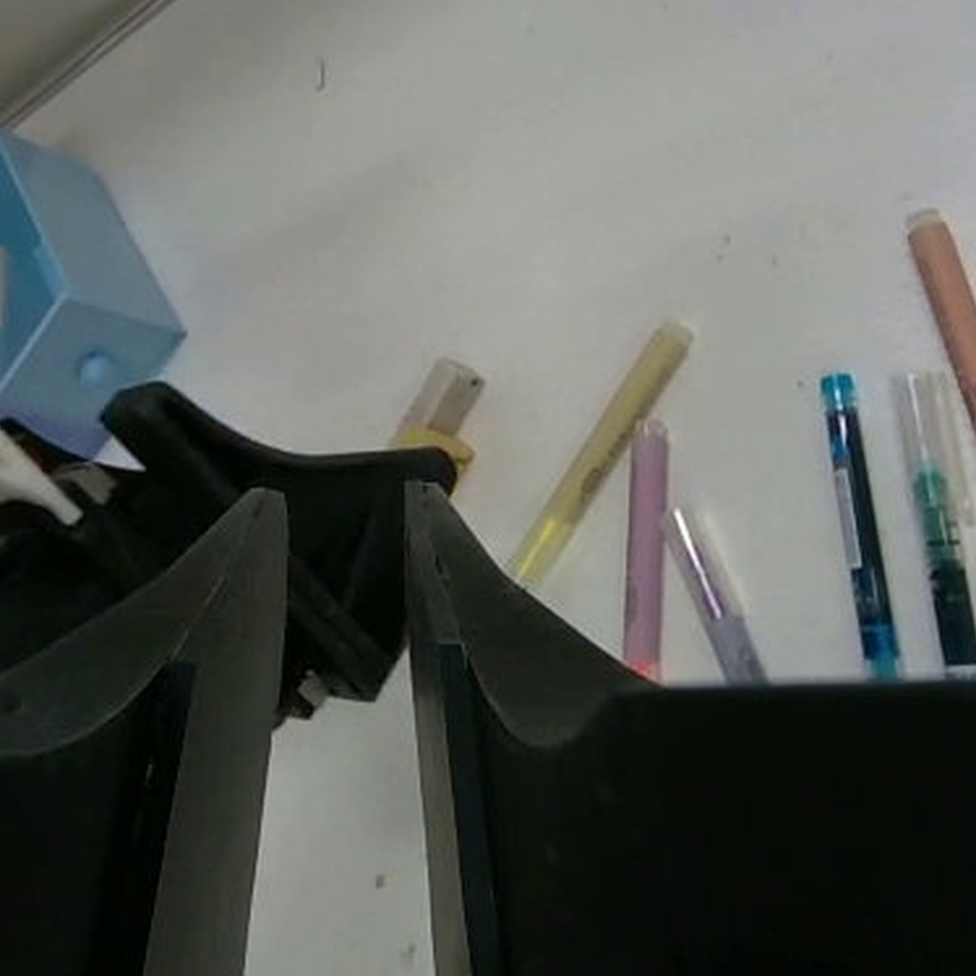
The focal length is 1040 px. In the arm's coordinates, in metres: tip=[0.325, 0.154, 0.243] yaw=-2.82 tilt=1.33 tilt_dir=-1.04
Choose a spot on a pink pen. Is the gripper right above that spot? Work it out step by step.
Pink pen: at (651, 447)
Going straight down, the gripper lands at: (852, 637)
Gap right in the picture ≈ -0.053 m
Gap up in the picture ≈ 0.067 m
Picture right, in the arm's axes = (cos(yaw), sin(yaw)) = (cos(-2.82), sin(-2.82)) = (-0.949, -0.316)
Picture up, in the arm's axes = (-sin(yaw), cos(yaw)) = (0.316, -0.949)
Move = gap right × picture right + gap up × picture up = -0.053 × (-0.949, -0.316) + 0.067 × (0.316, -0.949) = (0.071, -0.047) m
Goal = tip + move = (0.325, 0.154) + (0.071, -0.047) = (0.396, 0.107) m
Length of the move = √(0.071² + (-0.047)²) = 0.085 m
Lined up (within 0.02 m)? 0.085 ≥ 0.02, so no
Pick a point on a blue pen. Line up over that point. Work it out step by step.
Blue pen: at (872, 601)
Going straight down, the gripper lands at: (852, 637)
Gap right in the picture ≈ 0.009 m
Gap up in the picture ≈ 0.009 m
Picture right, in the arm's axes = (cos(yaw), sin(yaw)) = (cos(-2.82), sin(-2.82)) = (-0.949, -0.316)
Picture up, in the arm's axes = (-sin(yaw), cos(yaw)) = (0.316, -0.949)
Move = gap right × picture right + gap up × picture up = 0.009 × (-0.949, -0.316) + 0.009 × (0.316, -0.949) = (-0.006, -0.011) m
Goal = tip + move = (0.325, 0.154) + (-0.006, -0.011) = (0.319, 0.143) m
Length of the move = √((-0.006)² + (-0.011)²) = 0.013 m
Already lined up (within 0.02 m)? 0.013 < 0.02, so yes
